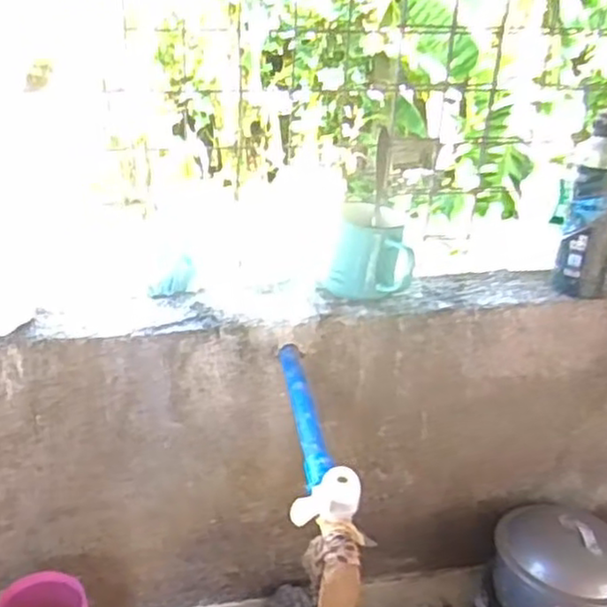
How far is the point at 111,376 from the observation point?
2.215 feet

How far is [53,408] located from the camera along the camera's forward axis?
2.211ft

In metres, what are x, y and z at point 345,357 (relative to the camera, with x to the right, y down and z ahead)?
(0.041, 0.058, 0.736)

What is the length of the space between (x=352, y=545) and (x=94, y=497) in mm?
344

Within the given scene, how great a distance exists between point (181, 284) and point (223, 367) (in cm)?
11.4

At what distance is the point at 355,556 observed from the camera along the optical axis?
51.0 centimetres

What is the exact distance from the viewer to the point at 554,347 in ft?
2.650

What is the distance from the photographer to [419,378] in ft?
2.542

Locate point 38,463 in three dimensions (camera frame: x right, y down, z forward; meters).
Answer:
(-0.271, 0.164, 0.695)

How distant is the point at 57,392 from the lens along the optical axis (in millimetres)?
667

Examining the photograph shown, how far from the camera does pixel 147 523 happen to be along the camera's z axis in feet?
2.498

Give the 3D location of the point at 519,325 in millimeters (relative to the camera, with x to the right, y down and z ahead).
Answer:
(232, 27, 778)

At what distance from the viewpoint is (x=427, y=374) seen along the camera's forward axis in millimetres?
776

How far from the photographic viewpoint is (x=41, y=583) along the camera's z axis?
26.40 inches

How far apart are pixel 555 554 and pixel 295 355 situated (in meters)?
0.382
